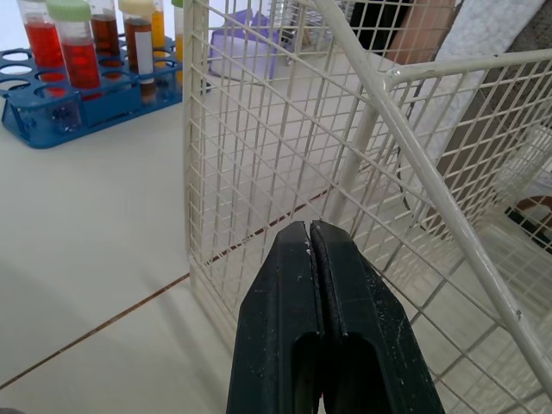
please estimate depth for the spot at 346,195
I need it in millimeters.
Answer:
It's 96mm away.
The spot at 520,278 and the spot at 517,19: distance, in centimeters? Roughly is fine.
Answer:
That's roughly 20cm.
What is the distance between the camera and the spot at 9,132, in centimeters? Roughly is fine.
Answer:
Roughly 33cm.
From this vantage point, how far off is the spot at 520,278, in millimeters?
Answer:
The camera is 288mm from the spot at 520,278.
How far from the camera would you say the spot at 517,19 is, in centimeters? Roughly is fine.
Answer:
About 20cm.
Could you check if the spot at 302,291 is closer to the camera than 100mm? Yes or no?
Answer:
Yes.
